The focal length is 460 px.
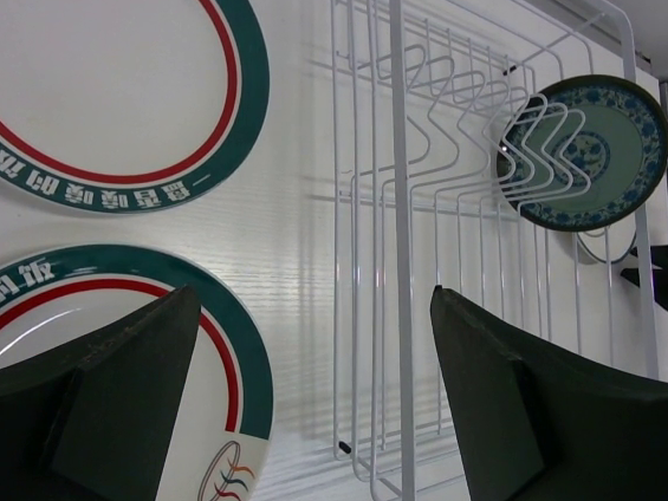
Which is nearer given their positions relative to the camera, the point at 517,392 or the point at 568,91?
the point at 517,392

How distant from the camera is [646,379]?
0.077 metres

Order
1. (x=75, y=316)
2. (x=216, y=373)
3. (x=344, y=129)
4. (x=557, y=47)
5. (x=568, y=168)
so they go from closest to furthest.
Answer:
1. (x=75, y=316)
2. (x=216, y=373)
3. (x=344, y=129)
4. (x=568, y=168)
5. (x=557, y=47)

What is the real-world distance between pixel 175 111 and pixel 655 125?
1.274 ft

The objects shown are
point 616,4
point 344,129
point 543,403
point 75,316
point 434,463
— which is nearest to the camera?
point 543,403

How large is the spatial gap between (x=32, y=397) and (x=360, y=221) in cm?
32.2

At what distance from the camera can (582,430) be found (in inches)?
2.38

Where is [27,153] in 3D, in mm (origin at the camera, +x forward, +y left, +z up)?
(243, 163, 52)

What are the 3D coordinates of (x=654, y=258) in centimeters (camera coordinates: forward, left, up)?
(59.0, -41.1, -1.0)

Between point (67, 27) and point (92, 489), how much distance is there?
0.272 meters

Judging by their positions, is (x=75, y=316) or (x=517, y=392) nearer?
(x=517, y=392)

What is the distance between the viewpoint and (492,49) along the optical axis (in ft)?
1.642

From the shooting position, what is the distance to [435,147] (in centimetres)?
43.8

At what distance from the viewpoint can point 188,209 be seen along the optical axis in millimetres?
300

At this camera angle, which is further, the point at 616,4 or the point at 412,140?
the point at 616,4

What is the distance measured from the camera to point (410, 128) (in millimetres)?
421

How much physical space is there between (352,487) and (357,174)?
244 millimetres

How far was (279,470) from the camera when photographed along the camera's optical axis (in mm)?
323

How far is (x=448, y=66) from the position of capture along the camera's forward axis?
45.8 cm

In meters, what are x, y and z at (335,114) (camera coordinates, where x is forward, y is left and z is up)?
(0.372, -0.001, 0.110)

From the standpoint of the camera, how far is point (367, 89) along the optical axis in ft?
1.297

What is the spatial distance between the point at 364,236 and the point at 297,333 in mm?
98

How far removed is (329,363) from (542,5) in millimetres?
516
